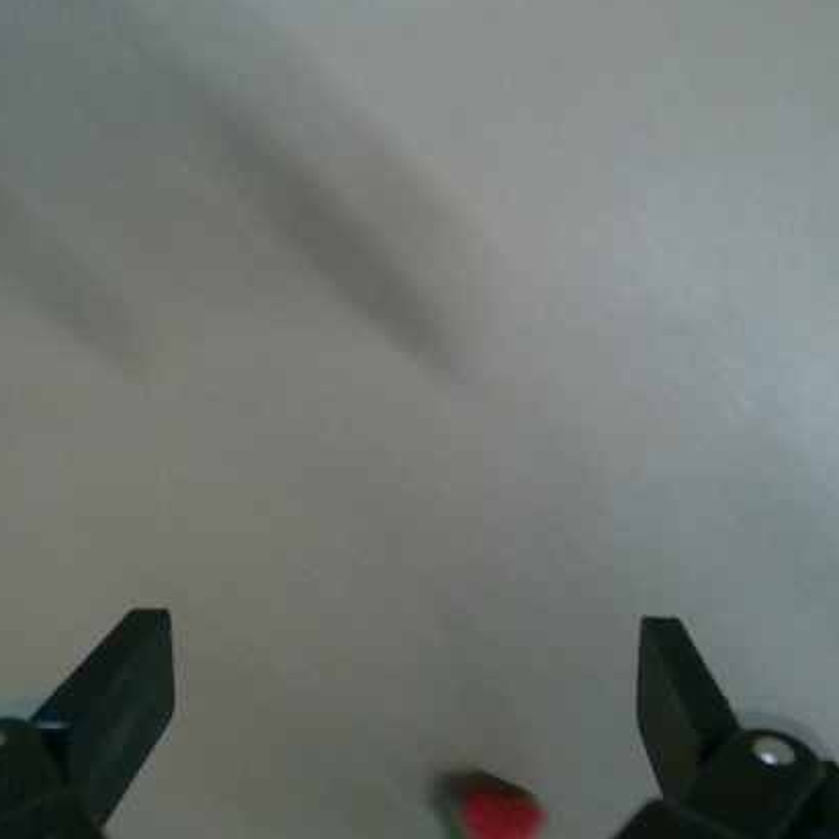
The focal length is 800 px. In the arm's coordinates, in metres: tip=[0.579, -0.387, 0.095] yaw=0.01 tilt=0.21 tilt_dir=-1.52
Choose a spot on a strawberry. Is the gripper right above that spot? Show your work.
Strawberry: pixel (492, 809)
Where the gripper would land: (421, 466)
Offset right in the image ≈ 0.022 m
Offset up in the image ≈ -0.134 m
Image right, in the arm's axes = (cos(yaw), sin(yaw)) = (cos(0.01), sin(0.01)) = (1.000, 0.010)
Image up, in the arm's axes = (-sin(yaw), cos(yaw)) = (-0.010, 1.000)
Move = offset right × image right + offset up × image up = 0.022 × (1.000, 0.010) + (-0.134) × (-0.010, 1.000) = (0.023, -0.134) m
New position = tip + move = (0.579, -0.387) + (0.023, -0.134) = (0.602, -0.521) m
Distance to move = √(0.023² + (-0.134)²) = 0.136 m
Lined up (within 0.02 m)? 0.136 ≥ 0.02, so no
